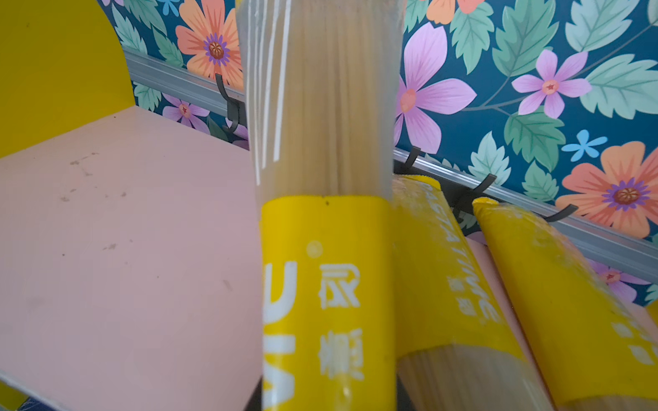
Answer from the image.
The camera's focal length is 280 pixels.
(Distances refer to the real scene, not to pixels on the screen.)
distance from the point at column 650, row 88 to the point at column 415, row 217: 25 cm
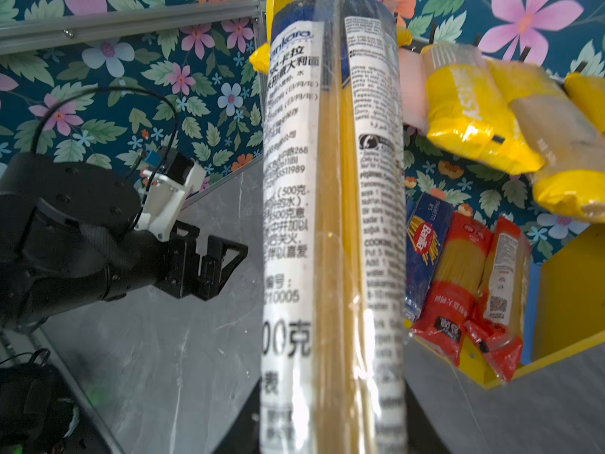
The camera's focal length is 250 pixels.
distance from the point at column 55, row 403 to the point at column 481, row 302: 68 cm
